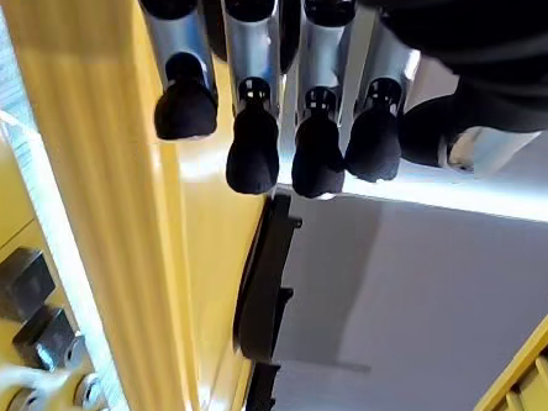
point-to-point distance point (x=111, y=95)–point (x=126, y=277) (cm): 10.0
nearest pick (point (x=126, y=277), point (x=496, y=295)): point (x=126, y=277)
nearer of point (x=314, y=94) and point (x=459, y=310): point (x=314, y=94)
point (x=119, y=233) depth (cm): 20.1
measured depth of point (x=111, y=95) (cm): 16.6
dist point (x=119, y=233) to point (x=496, y=295) (cm): 128.5
depth at point (x=253, y=183) (cm): 11.8
distance point (x=253, y=183) to point (x=459, y=310) (cm): 131.0
